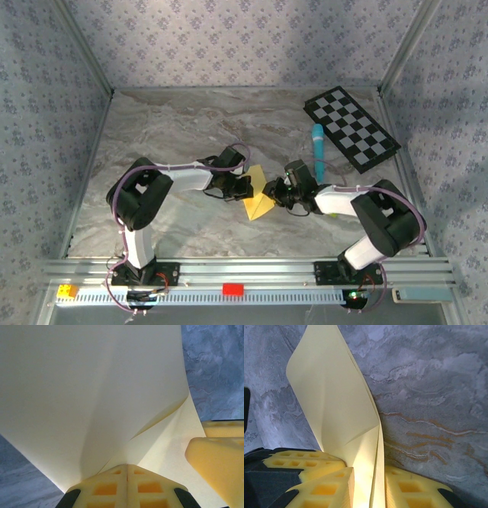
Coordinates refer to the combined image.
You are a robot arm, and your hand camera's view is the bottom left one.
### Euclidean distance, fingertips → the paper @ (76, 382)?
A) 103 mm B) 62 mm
B)

